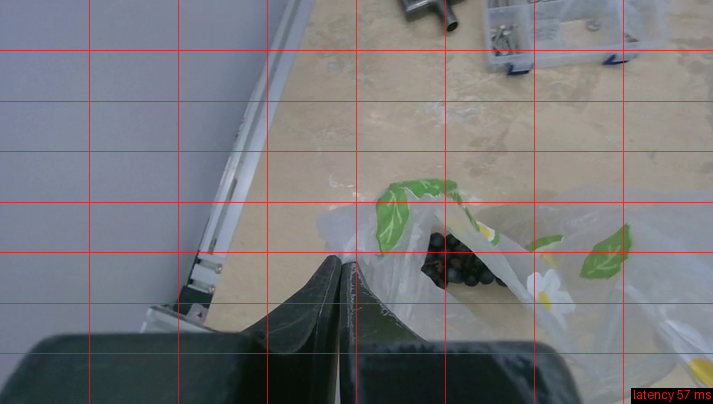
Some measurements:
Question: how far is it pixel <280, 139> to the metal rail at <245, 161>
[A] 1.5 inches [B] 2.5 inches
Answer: [B]

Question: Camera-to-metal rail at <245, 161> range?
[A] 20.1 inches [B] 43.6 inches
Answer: [A]

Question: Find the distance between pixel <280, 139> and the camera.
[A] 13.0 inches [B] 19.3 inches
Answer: [B]

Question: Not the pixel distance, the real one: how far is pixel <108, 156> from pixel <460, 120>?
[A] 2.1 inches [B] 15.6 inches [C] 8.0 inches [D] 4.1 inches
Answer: [B]

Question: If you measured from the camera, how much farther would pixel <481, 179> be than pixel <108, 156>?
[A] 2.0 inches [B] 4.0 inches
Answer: [B]

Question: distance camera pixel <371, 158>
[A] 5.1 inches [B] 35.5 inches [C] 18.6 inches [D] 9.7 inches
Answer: [C]

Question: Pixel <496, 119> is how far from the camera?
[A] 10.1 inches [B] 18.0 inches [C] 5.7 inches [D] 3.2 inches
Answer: [B]

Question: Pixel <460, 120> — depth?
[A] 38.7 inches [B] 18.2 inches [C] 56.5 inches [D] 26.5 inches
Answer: [B]

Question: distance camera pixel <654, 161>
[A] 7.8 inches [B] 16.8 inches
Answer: [B]

